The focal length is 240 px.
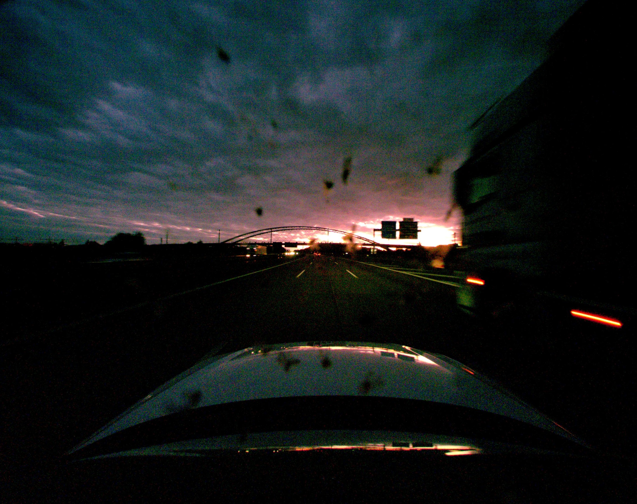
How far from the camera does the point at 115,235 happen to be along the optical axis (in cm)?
5597

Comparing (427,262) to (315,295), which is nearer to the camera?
(315,295)

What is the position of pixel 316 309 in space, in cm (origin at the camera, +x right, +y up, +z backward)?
(-18, -158, -644)

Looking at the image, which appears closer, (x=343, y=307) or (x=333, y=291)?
(x=343, y=307)

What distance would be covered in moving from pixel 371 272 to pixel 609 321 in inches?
630

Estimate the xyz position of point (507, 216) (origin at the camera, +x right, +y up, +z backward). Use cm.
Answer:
(272, 50, -352)

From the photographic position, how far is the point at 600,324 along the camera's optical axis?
2327 mm

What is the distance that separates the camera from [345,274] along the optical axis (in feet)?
54.9

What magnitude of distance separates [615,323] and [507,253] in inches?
60.7

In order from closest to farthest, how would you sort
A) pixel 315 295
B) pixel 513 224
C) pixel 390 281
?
pixel 513 224, pixel 315 295, pixel 390 281

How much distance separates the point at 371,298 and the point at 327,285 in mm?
3525

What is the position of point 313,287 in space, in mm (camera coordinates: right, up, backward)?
(-407, -1606, -10642)

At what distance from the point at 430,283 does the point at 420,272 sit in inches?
230

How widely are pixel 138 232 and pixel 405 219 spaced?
6922 cm

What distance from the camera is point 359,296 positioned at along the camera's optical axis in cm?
810

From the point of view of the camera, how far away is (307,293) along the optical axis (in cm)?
893

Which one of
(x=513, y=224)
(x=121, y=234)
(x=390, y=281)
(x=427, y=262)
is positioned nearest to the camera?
(x=513, y=224)

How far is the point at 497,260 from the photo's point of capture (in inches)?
144

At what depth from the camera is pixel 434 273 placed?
1646 cm

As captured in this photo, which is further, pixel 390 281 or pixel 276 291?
pixel 390 281

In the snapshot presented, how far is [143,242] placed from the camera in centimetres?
6111

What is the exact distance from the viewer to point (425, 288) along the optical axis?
9.80m

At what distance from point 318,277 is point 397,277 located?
182 inches
